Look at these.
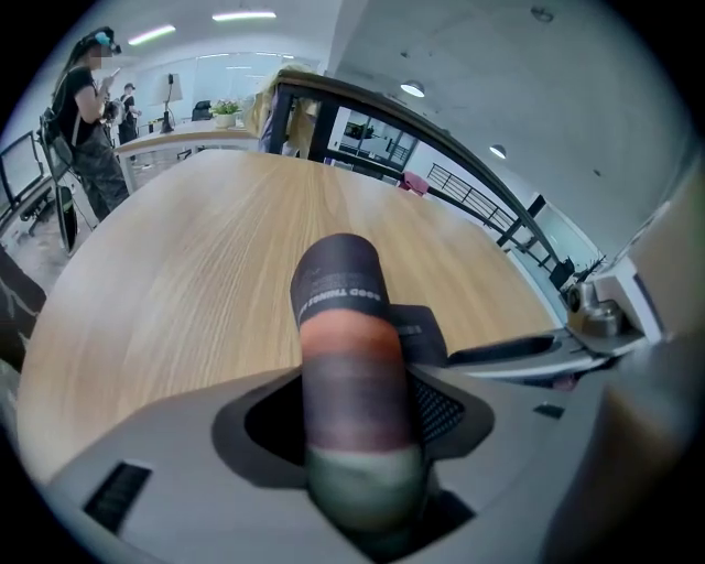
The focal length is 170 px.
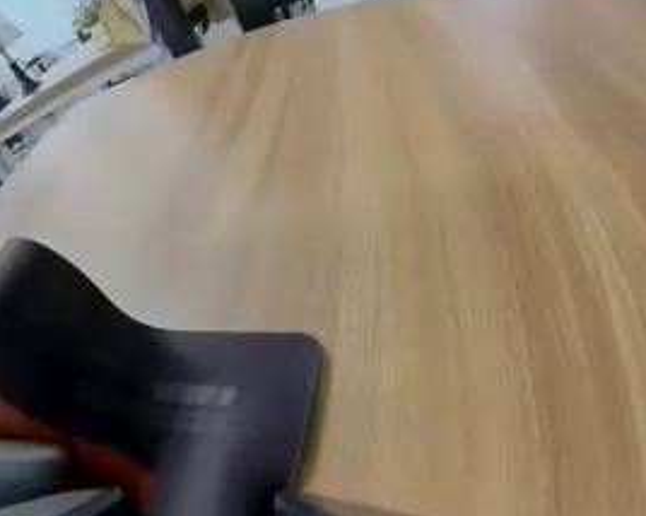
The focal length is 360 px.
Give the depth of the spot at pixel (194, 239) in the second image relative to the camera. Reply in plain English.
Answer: Relative to the camera, the spot at pixel (194, 239) in the second image sits at a depth of 7.5 inches.
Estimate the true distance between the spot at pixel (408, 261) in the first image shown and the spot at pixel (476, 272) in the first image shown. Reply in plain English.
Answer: The estimated distance from the spot at pixel (476, 272) in the first image shown to the spot at pixel (408, 261) in the first image shown is 7.9 inches.
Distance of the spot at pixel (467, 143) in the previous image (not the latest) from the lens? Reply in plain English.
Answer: The spot at pixel (467, 143) in the previous image (not the latest) lies at roughly 147.5 inches from the camera.
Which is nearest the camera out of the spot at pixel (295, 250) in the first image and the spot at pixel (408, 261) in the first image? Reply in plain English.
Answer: In the depth comparison of the spot at pixel (295, 250) in the first image and the spot at pixel (408, 261) in the first image, the closer one is the spot at pixel (295, 250) in the first image.
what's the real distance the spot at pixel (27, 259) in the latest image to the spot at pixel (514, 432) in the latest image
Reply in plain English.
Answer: The Euclidean distance from the spot at pixel (27, 259) in the latest image to the spot at pixel (514, 432) in the latest image measures 7.2 inches.
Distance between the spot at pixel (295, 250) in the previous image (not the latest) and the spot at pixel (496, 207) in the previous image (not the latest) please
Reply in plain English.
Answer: The 3D distance between the spot at pixel (295, 250) in the previous image (not the latest) and the spot at pixel (496, 207) in the previous image (not the latest) comes to 248.7 inches.
